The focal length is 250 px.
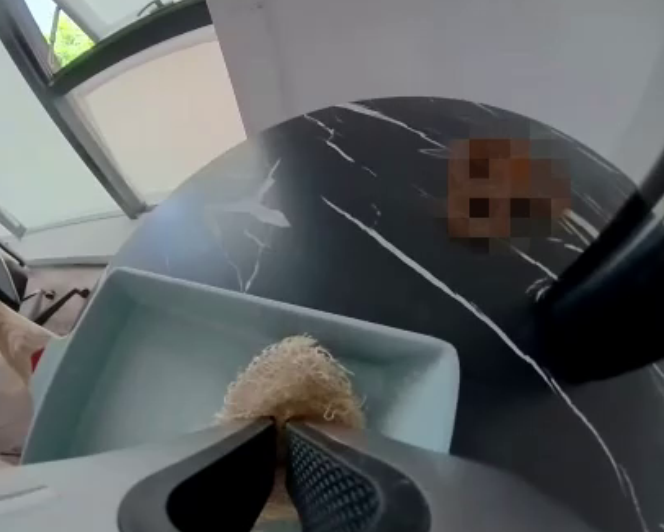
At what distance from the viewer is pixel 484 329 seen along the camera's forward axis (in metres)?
0.139

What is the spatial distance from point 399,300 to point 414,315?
1.2cm

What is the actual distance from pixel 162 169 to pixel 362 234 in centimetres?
130.0

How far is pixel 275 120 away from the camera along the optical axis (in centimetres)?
56.5

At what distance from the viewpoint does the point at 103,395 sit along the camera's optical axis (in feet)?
0.339

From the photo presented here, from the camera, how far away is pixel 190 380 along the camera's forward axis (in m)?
0.116

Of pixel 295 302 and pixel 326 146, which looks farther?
pixel 326 146

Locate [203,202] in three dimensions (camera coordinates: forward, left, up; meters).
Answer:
(0.212, 0.118, 0.064)

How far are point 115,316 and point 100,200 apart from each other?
5.364 ft

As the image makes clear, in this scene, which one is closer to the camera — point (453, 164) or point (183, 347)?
point (183, 347)

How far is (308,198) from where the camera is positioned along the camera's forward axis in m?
0.206

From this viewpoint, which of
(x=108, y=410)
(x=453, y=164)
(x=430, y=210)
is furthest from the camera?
(x=453, y=164)

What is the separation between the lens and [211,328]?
5.34 inches

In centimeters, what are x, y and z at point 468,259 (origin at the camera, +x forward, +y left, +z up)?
(16.8, -9.4, 0.6)

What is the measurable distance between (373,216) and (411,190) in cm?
4.8

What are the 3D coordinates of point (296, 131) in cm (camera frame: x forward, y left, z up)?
(28.1, 3.6, 16.0)

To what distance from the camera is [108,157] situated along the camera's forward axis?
0.912 metres

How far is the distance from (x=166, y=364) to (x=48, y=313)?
1612 millimetres

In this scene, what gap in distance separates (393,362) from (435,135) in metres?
0.263

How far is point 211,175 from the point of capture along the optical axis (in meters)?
0.238

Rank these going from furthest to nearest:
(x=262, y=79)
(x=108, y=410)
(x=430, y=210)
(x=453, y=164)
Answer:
(x=262, y=79) → (x=453, y=164) → (x=430, y=210) → (x=108, y=410)

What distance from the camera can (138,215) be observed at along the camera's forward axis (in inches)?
45.96

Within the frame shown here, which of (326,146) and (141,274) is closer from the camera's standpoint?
(141,274)
